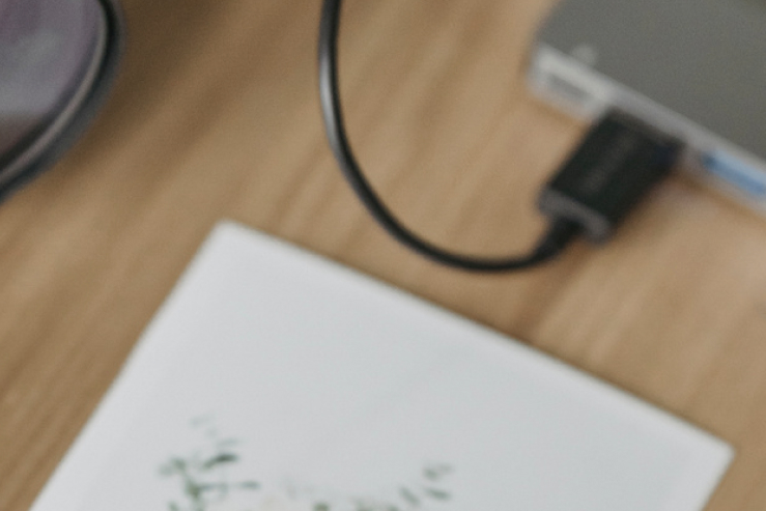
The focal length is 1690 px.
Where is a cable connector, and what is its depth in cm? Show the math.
Pixel: (610, 174)
Edges: (552, 220), (659, 132)
Apparent size = √((659 − 552)² + (220 − 132)²) = 139 px
Physical size ≈ 2.7 cm
Distance from the camera = focal length × physical size ÷ apparent size = 1690 × 2.7 ÷ 139 = 32.8 cm
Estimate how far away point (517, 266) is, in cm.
32.7
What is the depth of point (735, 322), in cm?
32.9
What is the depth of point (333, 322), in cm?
32.6
